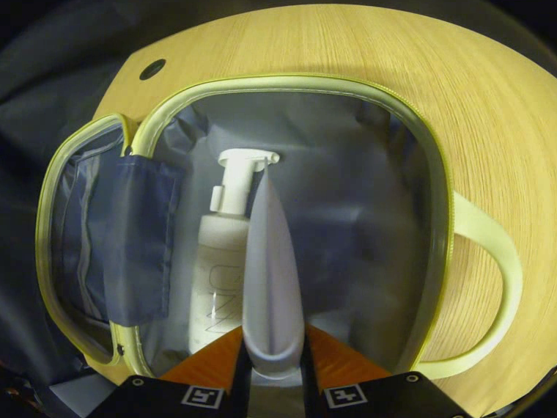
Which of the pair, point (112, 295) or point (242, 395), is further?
point (112, 295)

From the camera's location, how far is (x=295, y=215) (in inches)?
6.76

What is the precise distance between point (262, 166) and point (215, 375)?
0.153 metres

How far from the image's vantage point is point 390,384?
58 millimetres

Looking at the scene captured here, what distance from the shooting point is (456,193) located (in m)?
0.158

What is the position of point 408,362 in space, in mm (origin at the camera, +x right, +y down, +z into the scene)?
(83, 105, 99)

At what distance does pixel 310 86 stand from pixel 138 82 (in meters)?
0.325

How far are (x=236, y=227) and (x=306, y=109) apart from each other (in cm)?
10.6

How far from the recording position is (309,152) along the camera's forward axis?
0.567 feet

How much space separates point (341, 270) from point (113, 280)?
171mm

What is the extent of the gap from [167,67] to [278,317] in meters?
0.387

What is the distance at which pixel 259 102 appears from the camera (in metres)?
0.159

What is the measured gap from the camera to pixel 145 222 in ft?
0.526

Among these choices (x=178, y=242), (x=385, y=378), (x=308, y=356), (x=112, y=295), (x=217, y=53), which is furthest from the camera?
(x=217, y=53)

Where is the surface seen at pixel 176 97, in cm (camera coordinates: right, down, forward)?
(-7.7, -10.0, 15.2)

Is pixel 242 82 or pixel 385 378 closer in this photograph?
pixel 385 378

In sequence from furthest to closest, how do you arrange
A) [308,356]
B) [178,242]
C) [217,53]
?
[217,53] > [178,242] > [308,356]

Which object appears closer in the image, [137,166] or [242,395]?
[242,395]

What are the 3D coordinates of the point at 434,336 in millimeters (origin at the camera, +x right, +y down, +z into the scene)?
(143, 125, 146)

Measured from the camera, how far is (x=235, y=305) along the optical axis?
0.440 feet

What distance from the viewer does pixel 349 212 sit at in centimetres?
16.5

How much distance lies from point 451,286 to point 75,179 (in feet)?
1.438

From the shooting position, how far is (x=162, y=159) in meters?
0.173
